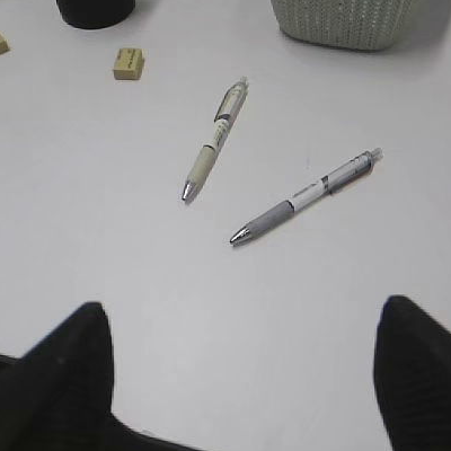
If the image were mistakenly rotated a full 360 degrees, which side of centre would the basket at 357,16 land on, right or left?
right
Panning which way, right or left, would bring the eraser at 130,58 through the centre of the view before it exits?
left
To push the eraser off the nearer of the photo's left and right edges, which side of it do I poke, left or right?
right
